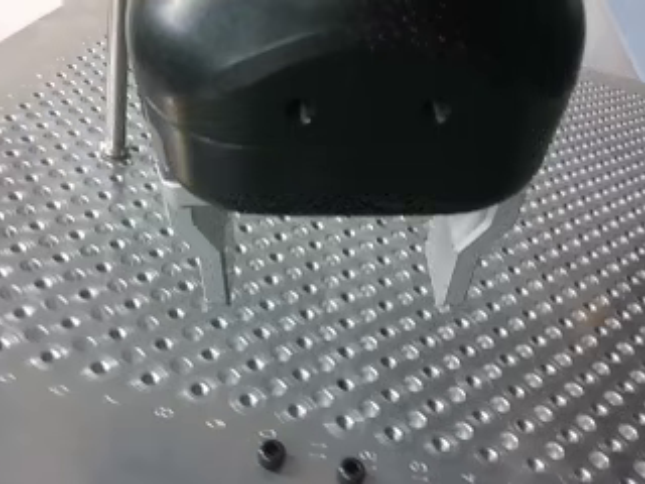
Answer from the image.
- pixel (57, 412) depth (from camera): 0.218 m
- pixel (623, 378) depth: 0.313 m
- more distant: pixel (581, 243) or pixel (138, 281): Pixel (581, 243)
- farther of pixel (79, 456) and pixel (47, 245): Pixel (47, 245)
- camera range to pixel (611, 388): 0.305 m
